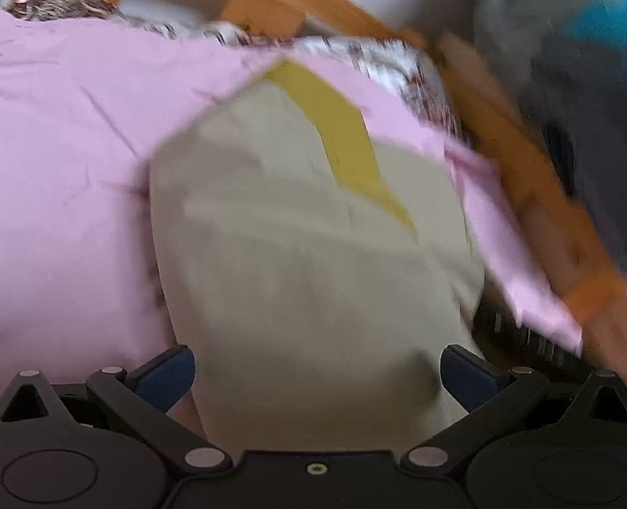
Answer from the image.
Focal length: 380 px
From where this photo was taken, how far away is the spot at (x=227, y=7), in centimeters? 45.2
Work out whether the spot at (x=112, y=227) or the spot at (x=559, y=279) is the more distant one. spot at (x=559, y=279)
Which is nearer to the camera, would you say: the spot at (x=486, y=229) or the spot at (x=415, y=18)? spot at (x=486, y=229)
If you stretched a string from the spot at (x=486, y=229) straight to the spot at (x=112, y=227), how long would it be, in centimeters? 41.3
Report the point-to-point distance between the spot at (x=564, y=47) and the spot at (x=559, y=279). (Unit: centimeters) 32.5
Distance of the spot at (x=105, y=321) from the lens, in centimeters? 19.2
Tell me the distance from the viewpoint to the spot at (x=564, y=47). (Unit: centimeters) 35.7
